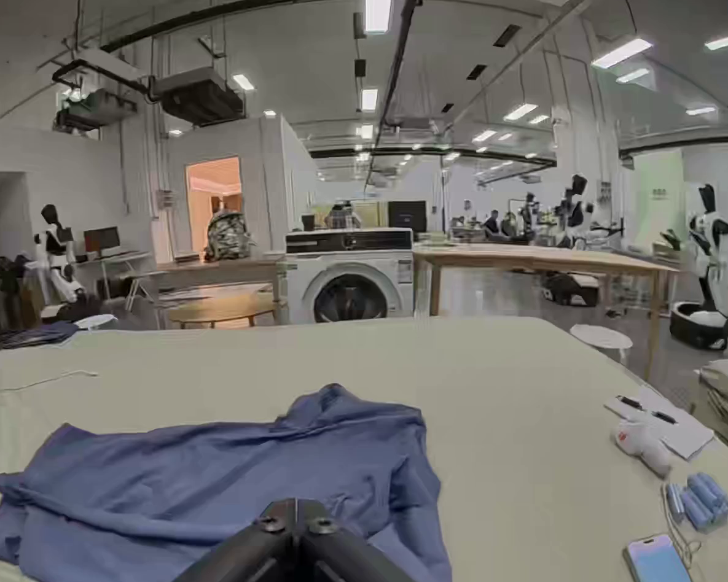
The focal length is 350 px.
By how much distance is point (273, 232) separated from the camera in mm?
6408

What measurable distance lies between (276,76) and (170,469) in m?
9.426

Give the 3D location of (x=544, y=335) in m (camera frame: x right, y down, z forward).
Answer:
(0.549, 0.113, 0.975)

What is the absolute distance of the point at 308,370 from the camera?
742mm

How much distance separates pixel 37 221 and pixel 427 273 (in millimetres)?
5337

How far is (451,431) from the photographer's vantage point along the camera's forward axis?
514 mm

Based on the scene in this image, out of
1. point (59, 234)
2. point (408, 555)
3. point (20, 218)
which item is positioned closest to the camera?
point (408, 555)

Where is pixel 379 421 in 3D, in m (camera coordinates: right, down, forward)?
(0.028, 0.194, 0.500)

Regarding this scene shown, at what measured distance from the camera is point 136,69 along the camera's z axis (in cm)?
353.6

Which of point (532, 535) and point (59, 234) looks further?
point (59, 234)

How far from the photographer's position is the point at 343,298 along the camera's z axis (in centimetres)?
166.4

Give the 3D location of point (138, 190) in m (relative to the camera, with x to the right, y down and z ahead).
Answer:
(-3.975, -2.027, 5.352)

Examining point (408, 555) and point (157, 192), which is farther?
point (157, 192)

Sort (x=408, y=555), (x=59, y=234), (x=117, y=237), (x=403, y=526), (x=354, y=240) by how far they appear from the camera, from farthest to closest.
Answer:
(x=117, y=237) > (x=59, y=234) > (x=354, y=240) > (x=403, y=526) > (x=408, y=555)

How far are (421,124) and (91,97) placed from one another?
23.859 ft

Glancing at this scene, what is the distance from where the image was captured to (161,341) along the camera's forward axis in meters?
0.947

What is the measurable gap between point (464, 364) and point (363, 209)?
304.30 inches

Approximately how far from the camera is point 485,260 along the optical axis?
64.08 inches

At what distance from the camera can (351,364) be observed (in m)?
0.776

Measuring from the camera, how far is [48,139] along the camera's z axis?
365.1 centimetres

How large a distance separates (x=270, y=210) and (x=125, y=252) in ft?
9.063

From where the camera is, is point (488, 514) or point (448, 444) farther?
point (448, 444)

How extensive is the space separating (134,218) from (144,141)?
4.841 ft
